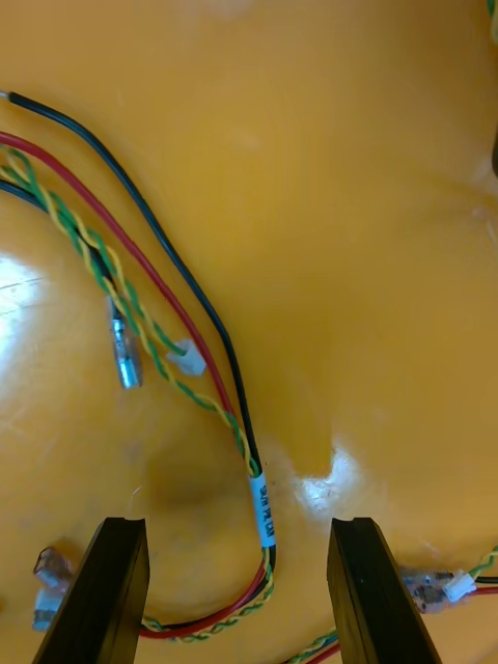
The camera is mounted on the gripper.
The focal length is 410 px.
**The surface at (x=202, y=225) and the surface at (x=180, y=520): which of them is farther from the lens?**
surface at (x=180, y=520)

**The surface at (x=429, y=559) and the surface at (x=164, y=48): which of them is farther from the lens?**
surface at (x=429, y=559)

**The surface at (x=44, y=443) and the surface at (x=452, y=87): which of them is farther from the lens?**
surface at (x=44, y=443)

